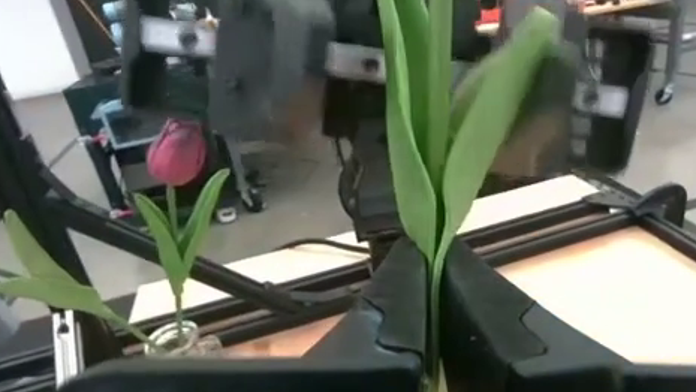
Operator: farther from camera: the spot at pixel x=285, y=184 or the spot at pixel x=53, y=289?
Robot: spot at pixel x=285, y=184
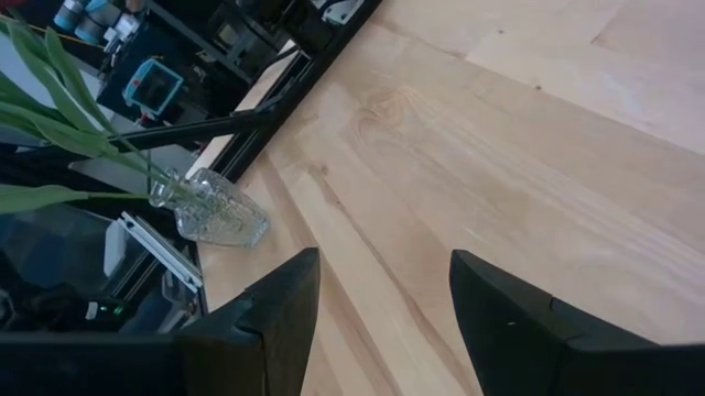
Operator: farther from camera: the spot at pixel x=98, y=238 or the spot at pixel x=554, y=160?
Robot: spot at pixel x=98, y=238
